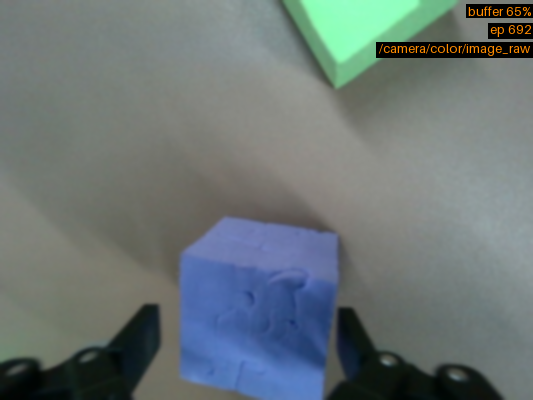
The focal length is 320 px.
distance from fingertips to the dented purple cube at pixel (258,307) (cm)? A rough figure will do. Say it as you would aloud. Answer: five centimetres
